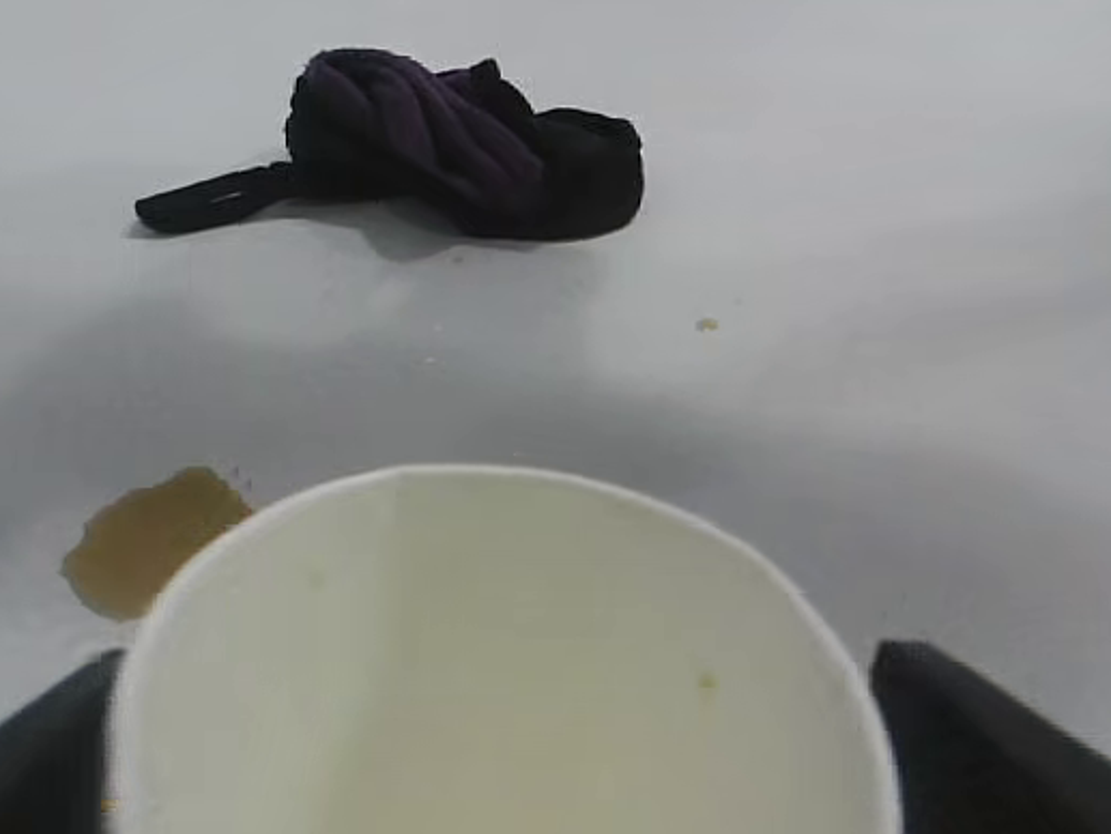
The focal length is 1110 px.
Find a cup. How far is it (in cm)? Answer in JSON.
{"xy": [473, 736], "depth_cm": 14.0}
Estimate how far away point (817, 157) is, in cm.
35.0
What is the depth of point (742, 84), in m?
0.395
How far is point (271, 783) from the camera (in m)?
0.118
